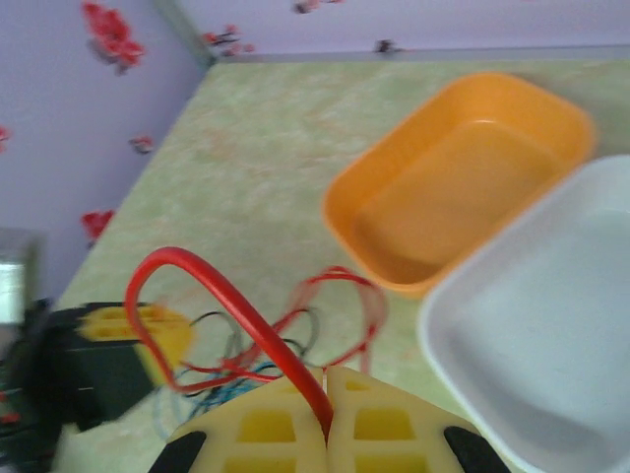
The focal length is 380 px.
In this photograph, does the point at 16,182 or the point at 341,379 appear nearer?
the point at 341,379

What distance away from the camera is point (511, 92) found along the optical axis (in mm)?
390

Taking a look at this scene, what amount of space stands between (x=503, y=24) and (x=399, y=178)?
0.250 meters

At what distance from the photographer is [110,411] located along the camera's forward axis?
0.228 meters

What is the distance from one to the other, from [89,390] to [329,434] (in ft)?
0.708

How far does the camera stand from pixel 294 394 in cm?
7.6

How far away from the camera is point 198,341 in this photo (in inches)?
18.49

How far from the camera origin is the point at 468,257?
0.321 m

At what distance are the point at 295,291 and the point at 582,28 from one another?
0.458 metres

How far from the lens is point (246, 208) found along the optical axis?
0.541m

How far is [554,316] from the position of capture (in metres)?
0.331

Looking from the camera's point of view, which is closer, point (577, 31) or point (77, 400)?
point (77, 400)

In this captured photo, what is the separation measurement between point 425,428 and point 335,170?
0.460 metres

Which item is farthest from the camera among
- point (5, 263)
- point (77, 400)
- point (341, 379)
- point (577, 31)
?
point (577, 31)

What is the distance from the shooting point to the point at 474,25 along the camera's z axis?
50.2 cm

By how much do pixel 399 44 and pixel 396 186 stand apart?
10.61 inches

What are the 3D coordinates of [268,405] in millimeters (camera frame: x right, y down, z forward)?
(-9, 32, 73)

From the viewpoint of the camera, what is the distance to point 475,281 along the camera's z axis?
0.338 m

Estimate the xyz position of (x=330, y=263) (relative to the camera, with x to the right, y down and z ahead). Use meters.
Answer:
(0.015, 0.031, 0.448)

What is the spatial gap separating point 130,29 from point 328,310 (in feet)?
2.052

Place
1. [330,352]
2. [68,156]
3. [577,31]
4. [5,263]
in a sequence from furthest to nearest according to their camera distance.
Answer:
[68,156], [577,31], [330,352], [5,263]

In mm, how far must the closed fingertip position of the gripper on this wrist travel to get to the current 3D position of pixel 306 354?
327

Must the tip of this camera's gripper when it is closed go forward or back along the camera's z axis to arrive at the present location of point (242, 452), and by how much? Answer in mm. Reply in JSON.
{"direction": "back", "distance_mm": 34}

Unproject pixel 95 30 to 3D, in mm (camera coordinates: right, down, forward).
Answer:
(-372, -347, 636)

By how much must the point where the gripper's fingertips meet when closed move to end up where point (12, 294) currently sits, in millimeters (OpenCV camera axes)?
(-156, -8, 98)

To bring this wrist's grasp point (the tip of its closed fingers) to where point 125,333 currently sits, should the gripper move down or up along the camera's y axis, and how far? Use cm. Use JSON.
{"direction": "down", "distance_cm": 2.2}

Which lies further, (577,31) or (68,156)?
(68,156)
